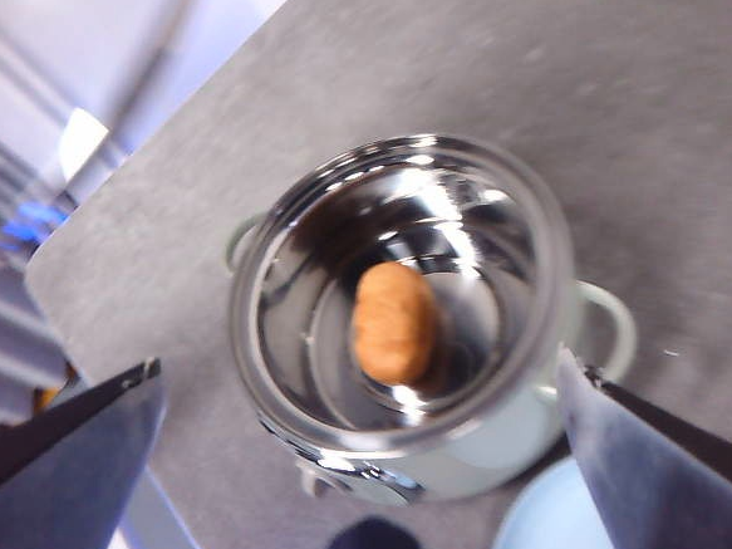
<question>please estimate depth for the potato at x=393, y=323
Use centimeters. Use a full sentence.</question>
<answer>The distance from the camera to the potato at x=393, y=323 is 38.5 cm.</answer>
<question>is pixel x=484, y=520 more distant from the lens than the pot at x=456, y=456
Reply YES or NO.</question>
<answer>YES.</answer>
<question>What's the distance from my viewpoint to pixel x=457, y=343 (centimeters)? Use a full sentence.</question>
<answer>The depth of pixel x=457, y=343 is 45.3 cm.</answer>
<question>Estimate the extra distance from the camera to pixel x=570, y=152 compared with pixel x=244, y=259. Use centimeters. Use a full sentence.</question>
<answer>Relative to the camera, pixel x=570, y=152 is deeper than pixel x=244, y=259 by 10.7 cm.</answer>
